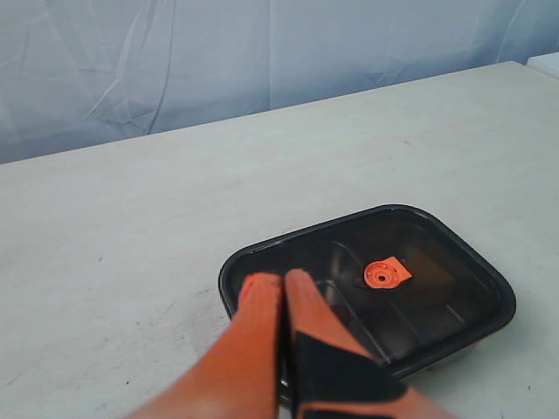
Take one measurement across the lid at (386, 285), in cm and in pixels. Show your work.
Real size ≈ 19.1 cm
Edge pixels: (267, 241), (500, 327)
Size in pixels = sqrt((500 - 267)^2 + (327 - 241)^2) = 248 px
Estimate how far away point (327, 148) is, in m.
0.627
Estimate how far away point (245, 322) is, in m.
0.088
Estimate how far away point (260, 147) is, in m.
0.620
